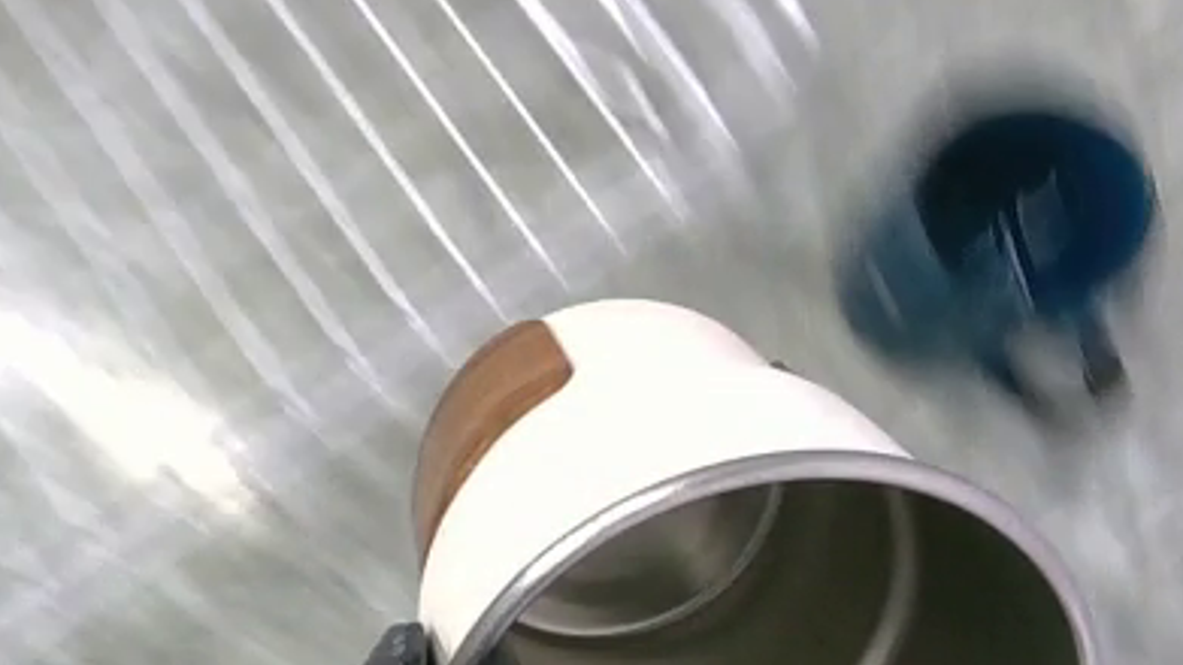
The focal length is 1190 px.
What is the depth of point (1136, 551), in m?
0.468
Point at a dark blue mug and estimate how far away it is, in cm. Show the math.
Position in the image: (1027, 213)
Endpoints: (971, 360), (1060, 109)
Size in pixels = sqrt((1060 - 971)**2 + (360 - 109)**2) = 266 px
True size ~ 9.0 cm
Distance from the camera = focal length * true size / size in pixels = 1190 * 9.0 / 266 = 40.3 cm
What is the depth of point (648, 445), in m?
0.125
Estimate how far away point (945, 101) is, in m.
0.496
